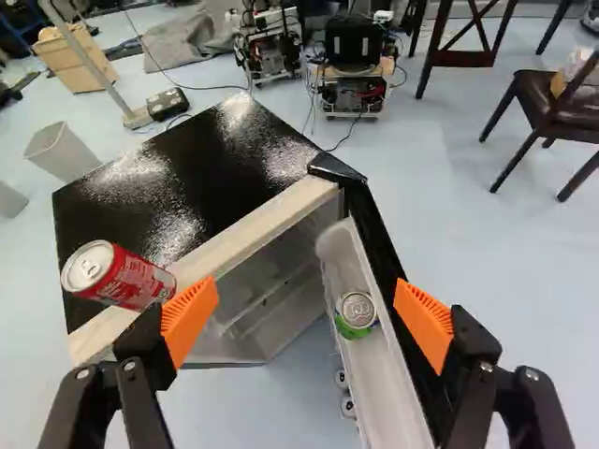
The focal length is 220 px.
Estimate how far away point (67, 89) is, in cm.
287.1
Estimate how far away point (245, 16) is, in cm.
181.0
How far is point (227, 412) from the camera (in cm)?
88.4
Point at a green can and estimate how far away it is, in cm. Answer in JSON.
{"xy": [357, 314], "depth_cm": 31.1}
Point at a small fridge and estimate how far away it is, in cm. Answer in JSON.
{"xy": [150, 187], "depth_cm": 42.1}
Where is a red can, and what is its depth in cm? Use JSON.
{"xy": [136, 280], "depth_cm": 26.3}
